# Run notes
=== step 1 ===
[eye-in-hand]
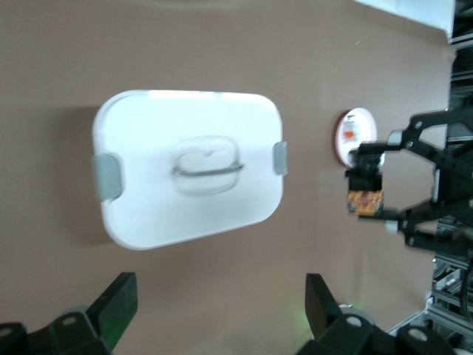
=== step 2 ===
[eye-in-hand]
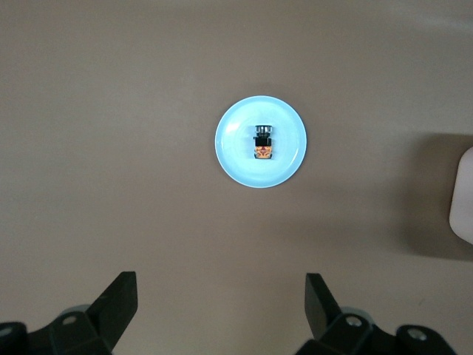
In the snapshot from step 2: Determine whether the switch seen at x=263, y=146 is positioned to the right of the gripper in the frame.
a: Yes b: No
a
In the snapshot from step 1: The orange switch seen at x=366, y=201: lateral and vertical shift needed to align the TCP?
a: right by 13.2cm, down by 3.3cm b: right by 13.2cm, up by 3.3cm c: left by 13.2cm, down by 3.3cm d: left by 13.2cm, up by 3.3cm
b
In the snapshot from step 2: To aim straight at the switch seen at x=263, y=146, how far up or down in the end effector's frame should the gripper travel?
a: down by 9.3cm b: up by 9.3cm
b
